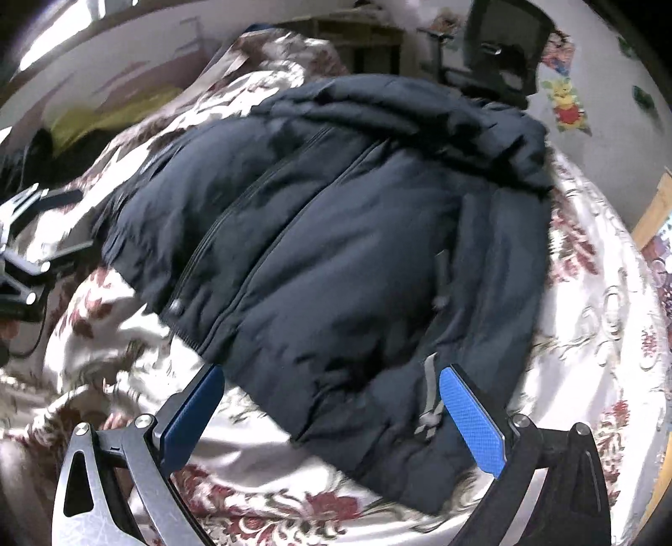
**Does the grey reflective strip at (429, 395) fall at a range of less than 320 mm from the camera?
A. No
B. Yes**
B. Yes

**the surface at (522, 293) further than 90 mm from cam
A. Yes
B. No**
A. Yes

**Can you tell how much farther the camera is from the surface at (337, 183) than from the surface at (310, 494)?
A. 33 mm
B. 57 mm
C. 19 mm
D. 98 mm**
D. 98 mm

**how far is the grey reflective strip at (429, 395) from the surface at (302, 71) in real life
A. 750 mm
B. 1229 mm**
A. 750 mm

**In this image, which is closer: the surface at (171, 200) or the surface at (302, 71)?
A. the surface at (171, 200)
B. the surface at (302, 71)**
A. the surface at (171, 200)

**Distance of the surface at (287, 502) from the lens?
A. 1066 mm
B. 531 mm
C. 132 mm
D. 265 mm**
C. 132 mm

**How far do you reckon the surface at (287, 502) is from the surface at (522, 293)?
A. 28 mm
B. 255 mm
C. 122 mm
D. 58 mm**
B. 255 mm

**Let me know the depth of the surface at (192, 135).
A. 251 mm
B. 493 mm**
A. 251 mm

